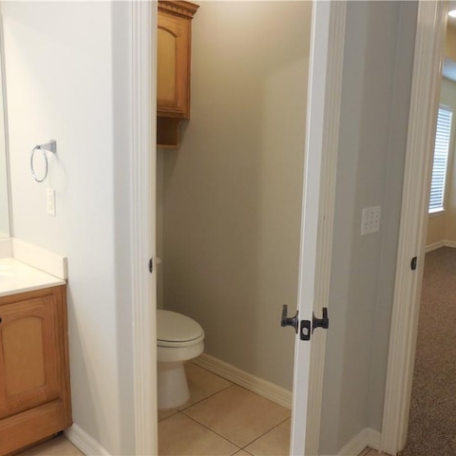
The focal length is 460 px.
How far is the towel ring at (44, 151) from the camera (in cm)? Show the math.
Opposite edges: (53, 139), (37, 182)
Actual size: about 20.3 cm
Size in the image = sqrt((53 - 37)^2 + (182 - 139)^2) = 46 px
Distance from the camera = focal length * actual size / size in the image = 460 * 20.3 / 46 = 203.0 cm
